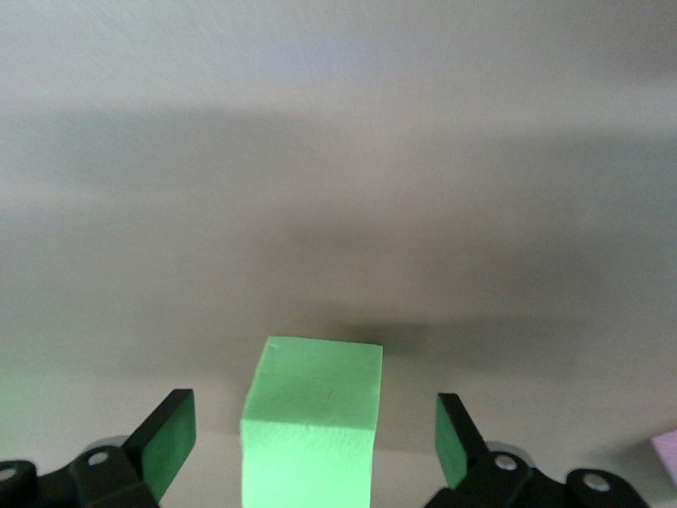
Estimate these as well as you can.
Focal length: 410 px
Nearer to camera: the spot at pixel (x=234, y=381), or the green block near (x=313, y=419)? the green block near (x=313, y=419)
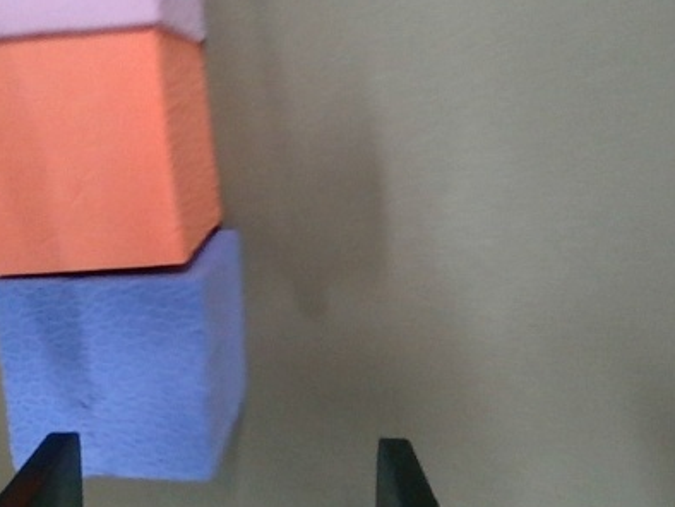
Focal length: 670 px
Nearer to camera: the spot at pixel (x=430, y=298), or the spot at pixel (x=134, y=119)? the spot at pixel (x=134, y=119)
